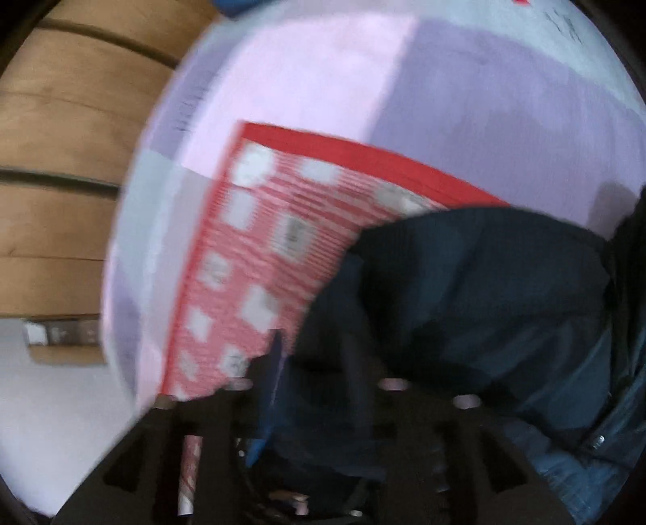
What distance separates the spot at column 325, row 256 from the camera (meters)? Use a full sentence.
Measured from the camera, the spot at column 325, row 256 is 0.218 meters away.

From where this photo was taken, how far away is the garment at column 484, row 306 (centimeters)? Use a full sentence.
The garment at column 484, row 306 sits 13.1 centimeters from the camera.

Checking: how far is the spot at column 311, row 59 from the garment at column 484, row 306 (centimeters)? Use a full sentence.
The real-world distance between the spot at column 311, row 59 and the garment at column 484, row 306 is approximately 35.1 centimeters.

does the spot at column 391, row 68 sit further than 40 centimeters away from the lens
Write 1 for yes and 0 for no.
0

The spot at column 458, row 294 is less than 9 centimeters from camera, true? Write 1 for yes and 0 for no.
0

